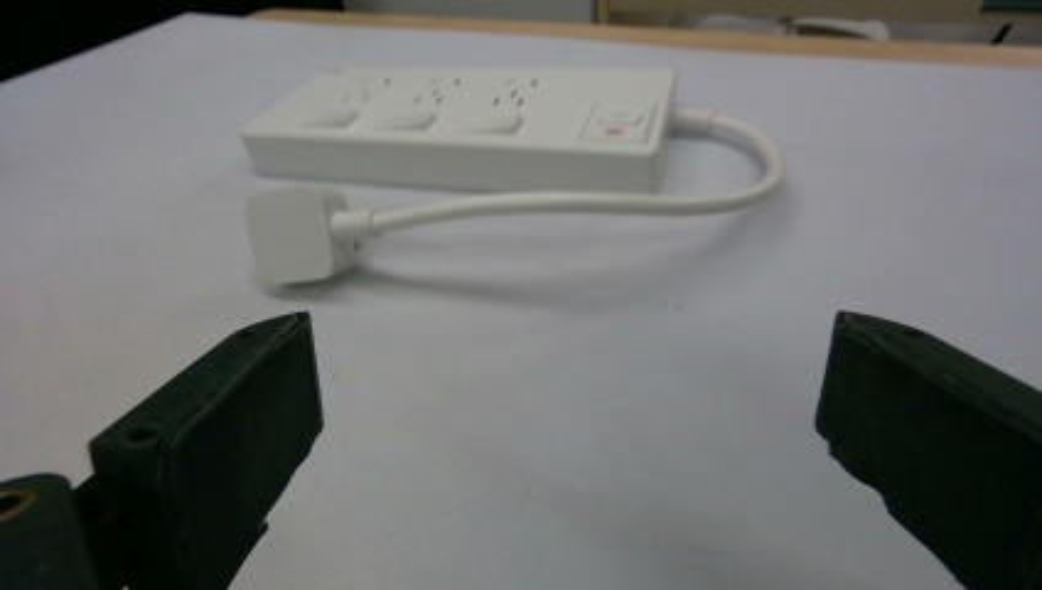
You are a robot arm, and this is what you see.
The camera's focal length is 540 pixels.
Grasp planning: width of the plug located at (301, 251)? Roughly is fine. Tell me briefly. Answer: Approximately 33mm.
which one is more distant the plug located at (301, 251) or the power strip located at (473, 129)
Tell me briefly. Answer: The farther one is the power strip.
